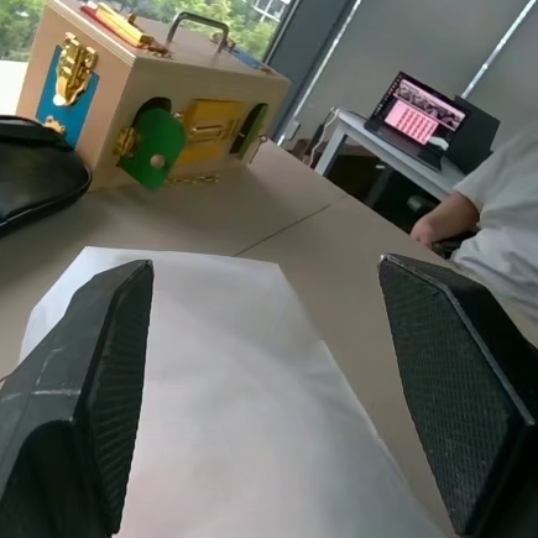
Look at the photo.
Does the left side of the frame lie nearer to the laptop than the right side does?

no

Suppose a camera move to centre the laptop is too small. Which side of centre will the laptop still be on, right or left?

right

